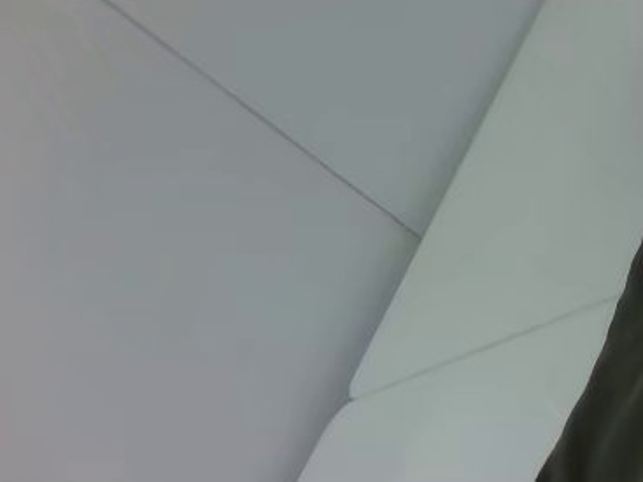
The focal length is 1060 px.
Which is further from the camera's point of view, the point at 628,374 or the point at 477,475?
the point at 477,475

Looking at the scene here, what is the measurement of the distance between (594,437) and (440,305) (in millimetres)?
346

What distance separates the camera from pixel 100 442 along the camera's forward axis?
2.836 feet

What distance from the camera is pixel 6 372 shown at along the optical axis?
0.854 m

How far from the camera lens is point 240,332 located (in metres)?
0.930

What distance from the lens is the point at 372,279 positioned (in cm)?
98.9

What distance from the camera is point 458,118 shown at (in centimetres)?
106.8

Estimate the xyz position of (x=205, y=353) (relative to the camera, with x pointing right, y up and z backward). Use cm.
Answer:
(-9.9, -9.6, -91.4)

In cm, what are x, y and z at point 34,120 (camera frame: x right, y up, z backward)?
(-24.4, 10.3, -91.5)

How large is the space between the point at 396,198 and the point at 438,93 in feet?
0.414

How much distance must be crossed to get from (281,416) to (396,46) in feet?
1.284

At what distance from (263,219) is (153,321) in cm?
13.9

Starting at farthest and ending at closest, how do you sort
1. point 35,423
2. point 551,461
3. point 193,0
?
point 193,0 → point 35,423 → point 551,461

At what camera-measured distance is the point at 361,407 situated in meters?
0.851

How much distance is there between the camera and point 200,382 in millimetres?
906

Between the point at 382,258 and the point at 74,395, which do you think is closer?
the point at 74,395

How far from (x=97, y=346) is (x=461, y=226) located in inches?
12.65

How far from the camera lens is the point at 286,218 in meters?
0.975

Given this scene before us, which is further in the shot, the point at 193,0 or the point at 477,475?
the point at 193,0

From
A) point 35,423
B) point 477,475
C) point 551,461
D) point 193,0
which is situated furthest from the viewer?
point 193,0

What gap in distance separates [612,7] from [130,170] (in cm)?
44.2

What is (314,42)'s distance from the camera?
1.030m

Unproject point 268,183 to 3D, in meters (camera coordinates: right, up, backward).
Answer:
(-0.048, 0.053, -0.977)
